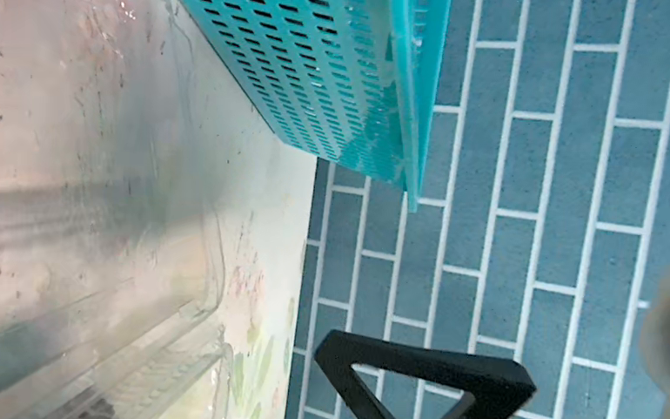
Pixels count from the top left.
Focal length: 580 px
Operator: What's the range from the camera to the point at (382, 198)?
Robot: Roughly 69.3 cm from the viewpoint.
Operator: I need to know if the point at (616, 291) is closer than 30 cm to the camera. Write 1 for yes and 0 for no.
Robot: 0
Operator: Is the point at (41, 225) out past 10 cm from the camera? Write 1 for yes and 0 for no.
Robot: 1
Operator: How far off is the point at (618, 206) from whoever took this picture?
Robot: I'd say 65.9 cm.
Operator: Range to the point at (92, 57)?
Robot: 19.5 cm, roughly.
